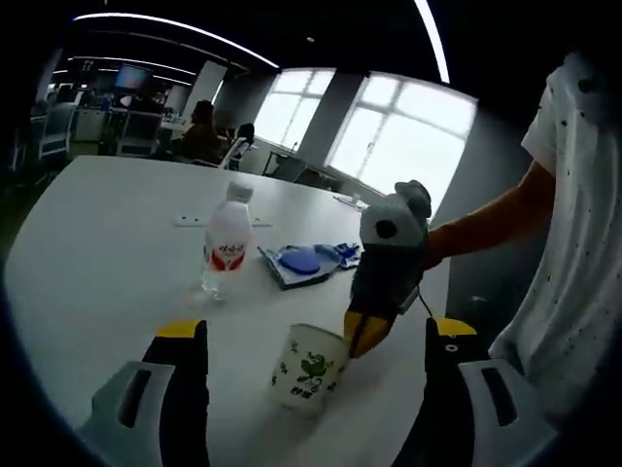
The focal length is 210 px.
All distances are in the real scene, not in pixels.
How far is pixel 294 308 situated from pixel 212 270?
0.158 meters

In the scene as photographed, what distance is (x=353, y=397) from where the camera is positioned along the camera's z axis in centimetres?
20.6

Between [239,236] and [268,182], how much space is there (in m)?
0.956

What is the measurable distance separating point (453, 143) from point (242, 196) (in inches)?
104.61

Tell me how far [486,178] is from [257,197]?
2.380 m

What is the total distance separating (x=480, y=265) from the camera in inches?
68.47

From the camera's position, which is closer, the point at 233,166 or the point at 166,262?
the point at 166,262

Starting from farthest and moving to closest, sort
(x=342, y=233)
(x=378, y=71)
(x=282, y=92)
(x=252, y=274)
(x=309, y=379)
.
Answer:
(x=282, y=92) → (x=378, y=71) → (x=342, y=233) → (x=252, y=274) → (x=309, y=379)

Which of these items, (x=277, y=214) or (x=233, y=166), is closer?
(x=277, y=214)

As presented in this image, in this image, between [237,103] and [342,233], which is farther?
[237,103]

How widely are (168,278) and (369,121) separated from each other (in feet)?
9.991

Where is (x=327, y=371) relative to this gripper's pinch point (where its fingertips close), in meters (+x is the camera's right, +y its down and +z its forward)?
(0.011, 0.069, 0.023)

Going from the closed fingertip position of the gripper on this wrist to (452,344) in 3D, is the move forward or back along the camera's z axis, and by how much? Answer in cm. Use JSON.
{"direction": "back", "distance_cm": 5.6}

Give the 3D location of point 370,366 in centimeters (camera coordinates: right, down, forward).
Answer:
(8.7, 21.6, 27.0)

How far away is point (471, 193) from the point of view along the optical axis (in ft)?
5.894

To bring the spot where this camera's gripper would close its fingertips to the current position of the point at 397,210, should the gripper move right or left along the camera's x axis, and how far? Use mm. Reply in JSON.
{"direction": "right", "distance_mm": 85}

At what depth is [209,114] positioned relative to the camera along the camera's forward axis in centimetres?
166.3

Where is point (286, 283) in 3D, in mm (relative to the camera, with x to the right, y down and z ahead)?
(-57, 96, 371)

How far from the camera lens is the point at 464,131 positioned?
5.941ft

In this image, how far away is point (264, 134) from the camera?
12.909 feet

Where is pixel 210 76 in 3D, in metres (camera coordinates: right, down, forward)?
(-2.922, -4.262, 3.824)

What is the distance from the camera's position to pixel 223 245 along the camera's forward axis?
0.770ft

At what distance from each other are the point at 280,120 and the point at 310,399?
4.343 m

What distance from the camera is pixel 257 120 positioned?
4.086m

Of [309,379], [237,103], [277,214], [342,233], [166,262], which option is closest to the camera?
[309,379]

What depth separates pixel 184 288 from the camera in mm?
257

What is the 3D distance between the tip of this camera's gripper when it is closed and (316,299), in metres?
0.274
